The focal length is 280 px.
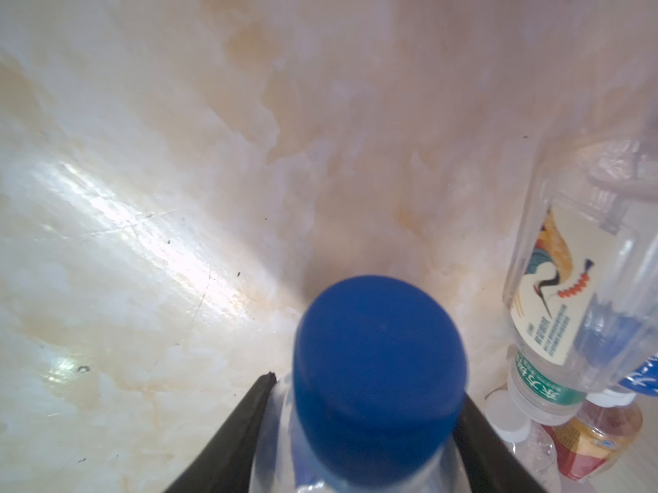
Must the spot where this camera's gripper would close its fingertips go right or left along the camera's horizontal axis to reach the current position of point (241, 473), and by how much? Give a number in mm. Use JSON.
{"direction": "left", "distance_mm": 29}

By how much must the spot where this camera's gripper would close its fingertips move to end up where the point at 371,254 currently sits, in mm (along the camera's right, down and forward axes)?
(11, -44, 24)

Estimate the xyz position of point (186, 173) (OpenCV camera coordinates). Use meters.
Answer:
(-0.042, -0.021, 0.086)

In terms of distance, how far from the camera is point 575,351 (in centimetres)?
11.9

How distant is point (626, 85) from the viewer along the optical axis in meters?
0.11

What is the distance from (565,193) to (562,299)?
4.4 cm

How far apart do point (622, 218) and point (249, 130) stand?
0.13 metres

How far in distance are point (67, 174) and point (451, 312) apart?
0.17 meters

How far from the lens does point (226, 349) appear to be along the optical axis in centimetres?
12.7

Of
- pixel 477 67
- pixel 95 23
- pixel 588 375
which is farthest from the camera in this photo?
pixel 588 375

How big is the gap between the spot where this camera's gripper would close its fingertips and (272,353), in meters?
0.05

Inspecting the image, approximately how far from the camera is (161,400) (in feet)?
0.44

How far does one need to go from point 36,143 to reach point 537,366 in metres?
0.23

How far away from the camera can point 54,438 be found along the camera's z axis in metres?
0.13

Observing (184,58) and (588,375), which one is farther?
(588,375)

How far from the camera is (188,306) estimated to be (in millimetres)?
111

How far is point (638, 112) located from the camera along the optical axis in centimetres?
11.5

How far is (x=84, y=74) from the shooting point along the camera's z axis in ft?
0.23

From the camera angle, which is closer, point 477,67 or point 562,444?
point 477,67

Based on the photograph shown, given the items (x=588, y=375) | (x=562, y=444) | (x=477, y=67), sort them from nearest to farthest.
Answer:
(x=477, y=67) < (x=588, y=375) < (x=562, y=444)

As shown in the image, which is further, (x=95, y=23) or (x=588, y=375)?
(x=588, y=375)

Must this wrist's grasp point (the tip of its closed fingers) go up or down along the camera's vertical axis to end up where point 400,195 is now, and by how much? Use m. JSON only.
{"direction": "up", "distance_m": 0.066}

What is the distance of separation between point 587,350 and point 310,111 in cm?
14.9

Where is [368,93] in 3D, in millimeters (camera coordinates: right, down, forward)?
(13, -46, 85)

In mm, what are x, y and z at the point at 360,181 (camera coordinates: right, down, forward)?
(12, -23, 100)

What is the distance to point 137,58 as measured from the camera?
7.0 centimetres

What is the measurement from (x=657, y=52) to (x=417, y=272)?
0.438 ft
